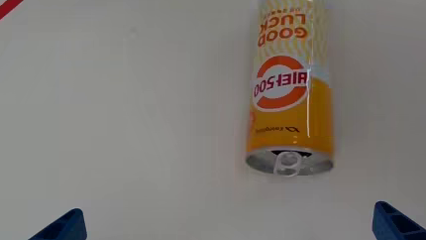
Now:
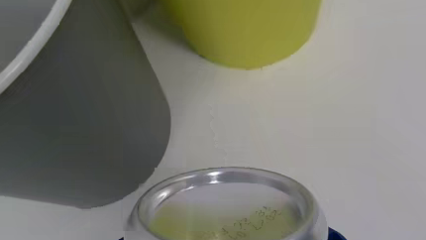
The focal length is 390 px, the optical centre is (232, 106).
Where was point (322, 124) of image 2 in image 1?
out of view
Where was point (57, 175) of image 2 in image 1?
out of view
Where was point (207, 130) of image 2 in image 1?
out of view
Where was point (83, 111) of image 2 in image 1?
out of view
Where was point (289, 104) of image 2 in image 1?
out of view
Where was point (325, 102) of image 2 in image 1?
out of view
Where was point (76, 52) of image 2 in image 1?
out of view
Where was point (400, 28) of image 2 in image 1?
out of view
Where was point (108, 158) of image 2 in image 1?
out of view
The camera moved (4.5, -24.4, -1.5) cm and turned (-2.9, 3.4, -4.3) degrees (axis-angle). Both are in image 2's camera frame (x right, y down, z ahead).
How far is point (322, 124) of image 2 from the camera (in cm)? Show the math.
In image 1: out of view, so can't triangulate
Depth by eye ≈ 36.3 cm
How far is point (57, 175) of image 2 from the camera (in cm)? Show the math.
In image 1: out of view, so can't triangulate
Depth by eye ≈ 26.5 cm
